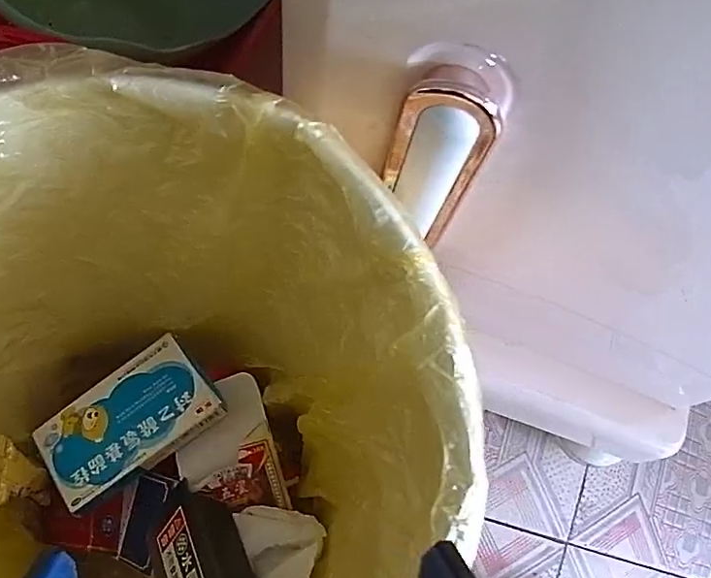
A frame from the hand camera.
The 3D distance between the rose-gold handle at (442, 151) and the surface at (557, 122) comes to 36 millimetres.
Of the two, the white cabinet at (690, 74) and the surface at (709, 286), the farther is the surface at (709, 286).
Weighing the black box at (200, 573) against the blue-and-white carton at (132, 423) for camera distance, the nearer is the black box.
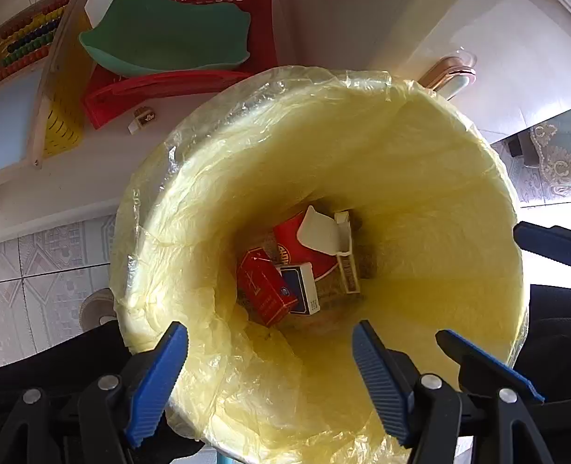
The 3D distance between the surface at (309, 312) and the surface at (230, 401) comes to 187 millimetres.
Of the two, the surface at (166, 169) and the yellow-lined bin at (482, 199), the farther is the yellow-lined bin at (482, 199).
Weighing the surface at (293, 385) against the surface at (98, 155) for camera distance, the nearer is the surface at (293, 385).
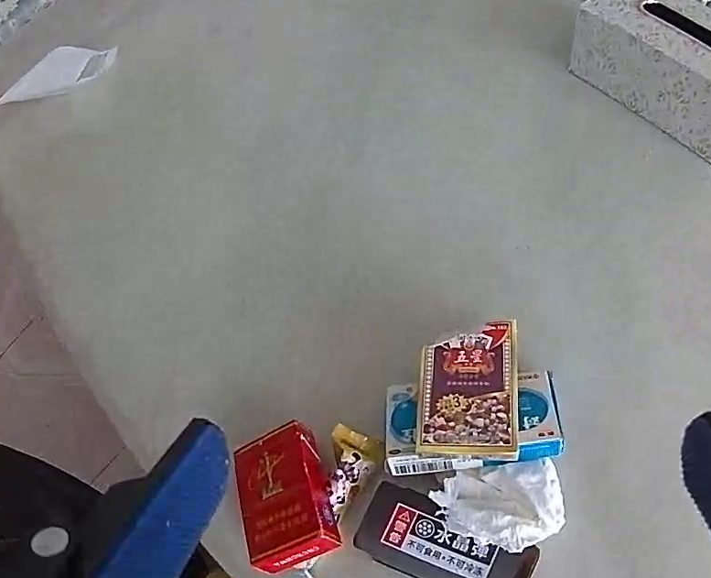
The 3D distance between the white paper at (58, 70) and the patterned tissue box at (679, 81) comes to 737 millimetres.
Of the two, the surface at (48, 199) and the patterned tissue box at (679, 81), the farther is the surface at (48, 199).
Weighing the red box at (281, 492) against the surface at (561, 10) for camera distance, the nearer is the red box at (281, 492).
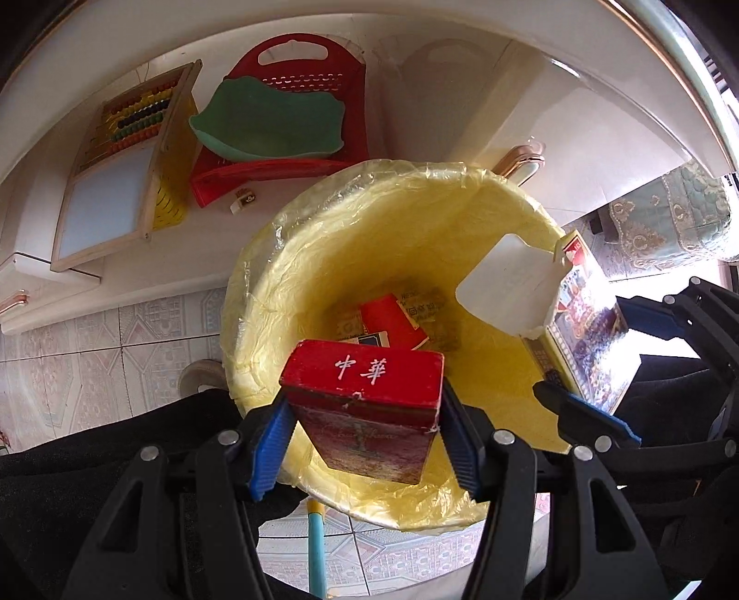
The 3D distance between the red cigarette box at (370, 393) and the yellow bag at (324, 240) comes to 117 millimetres.
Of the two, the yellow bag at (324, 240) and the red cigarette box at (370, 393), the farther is the yellow bag.
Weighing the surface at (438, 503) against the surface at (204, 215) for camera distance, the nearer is the surface at (438, 503).
